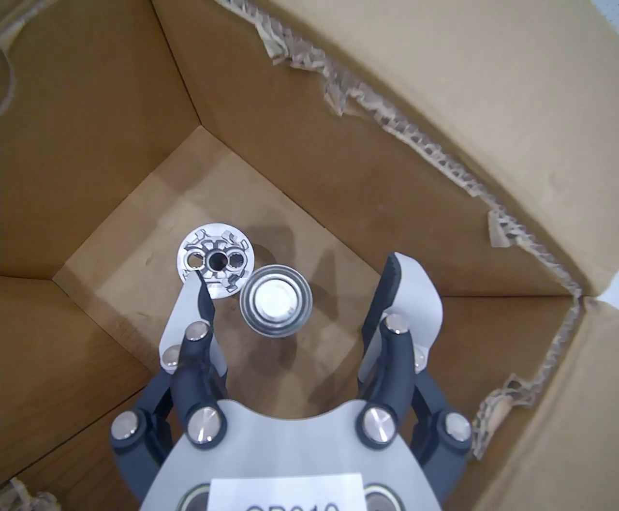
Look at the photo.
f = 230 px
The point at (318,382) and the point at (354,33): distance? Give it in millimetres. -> Approx. 253 millimeters.
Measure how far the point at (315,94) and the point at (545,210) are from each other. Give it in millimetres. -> Approx. 117 millimeters.
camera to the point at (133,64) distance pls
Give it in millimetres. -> Approx. 149 millimeters.
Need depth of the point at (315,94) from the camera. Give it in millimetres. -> Approx. 110 millimeters.
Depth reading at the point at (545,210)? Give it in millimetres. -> Approx. 93 millimeters.
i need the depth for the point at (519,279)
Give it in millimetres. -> Approx. 114 millimeters.
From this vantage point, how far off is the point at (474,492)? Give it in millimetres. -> Approx. 86 millimeters.
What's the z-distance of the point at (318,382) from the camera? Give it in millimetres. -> Approx. 225 millimeters.
